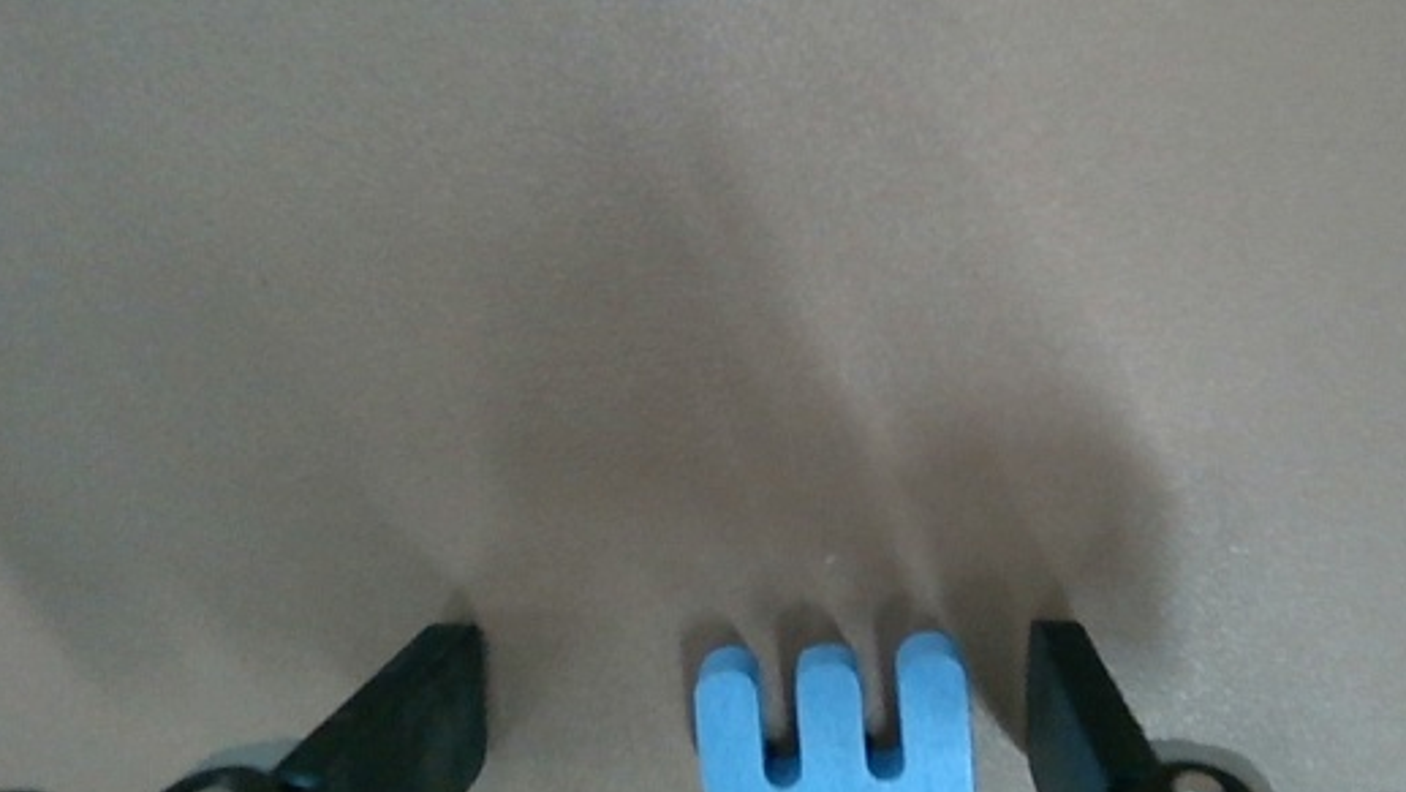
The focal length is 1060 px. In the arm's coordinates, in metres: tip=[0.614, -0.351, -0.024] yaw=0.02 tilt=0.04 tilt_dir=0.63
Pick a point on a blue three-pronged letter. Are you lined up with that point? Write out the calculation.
Blue three-pronged letter: pixel (836, 738)
Where the gripper would land: (755, 690)
Gap right in the image ≈ 0.012 m
Gap up in the image ≈ 0.005 m, after correcting for the viewing angle (in raw pixels, the point is below the landing spot)
Image right, in the arm's axes = (cos(yaw), sin(yaw)) = (cos(0.02), sin(0.02)) = (1.000, 0.020)
Image up, in the arm's axes = (-sin(yaw), cos(yaw)) = (-0.020, 1.000)
Move = gap right · image right + gap up · image up = 0.012 · (1.000, 0.020) + 0.005 · (-0.020, 1.000) = (0.012, 0.005) m
Goal = tip + move = (0.614, -0.351) + (0.012, 0.005) = (0.626, -0.346) m
Length of the move = √(0.012² + 0.005²) = 0.013 m
Lined up (within 0.02 m)? 0.013 < 0.02, so yes
